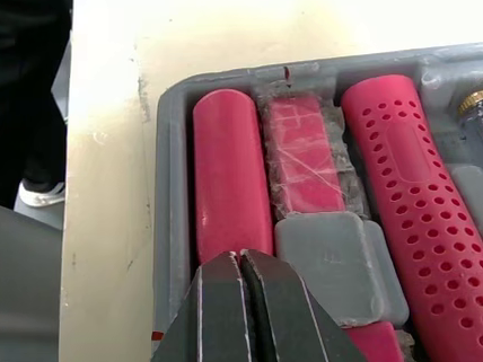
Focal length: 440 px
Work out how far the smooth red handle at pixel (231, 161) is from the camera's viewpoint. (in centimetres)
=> I'd say 12.4 cm.
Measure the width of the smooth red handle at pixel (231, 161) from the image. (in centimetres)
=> My estimate is 2.0 cm.
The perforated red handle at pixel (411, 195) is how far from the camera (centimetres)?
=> Looks like 11.4 cm.
